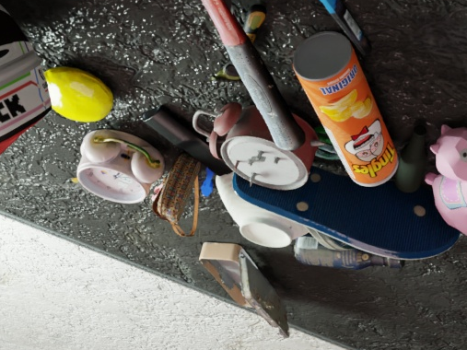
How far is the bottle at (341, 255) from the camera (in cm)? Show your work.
Edge pixels: (296, 239), (398, 268)
Physical span ≈ 15.6 cm
Span in the image = √((398 - 296)² + (268 - 239)²) = 106 px
Focal length ≈ 850 px
Depth = focal length · physical span / span in the image = 850 · 15.6 / 106 = 125.1 cm
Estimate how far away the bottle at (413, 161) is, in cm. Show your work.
Edge pixels: (422, 120), (406, 192)
Physical span ≈ 8.7 cm
Span in the image = √((422 - 406)² + (192 - 120)²) = 74 px
Depth = focal length · physical span / span in the image = 850 · 8.7 / 74 = 99.9 cm
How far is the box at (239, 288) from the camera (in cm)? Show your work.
Edge pixels: (206, 242), (288, 336)
Physical span ≈ 21.5 cm
Span in the image = √((288 - 206)² + (336 - 242)²) = 125 px
Depth = focal length · physical span / span in the image = 850 · 21.5 / 125 = 146.2 cm
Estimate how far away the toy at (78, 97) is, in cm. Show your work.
Edge pixels: (48, 94), (113, 94)
Physical span ≈ 8.0 cm
Span in the image = 113 - 48 = 65 px
Depth = focal length · physical span / span in the image = 850 · 8.0 / 65 = 104.6 cm
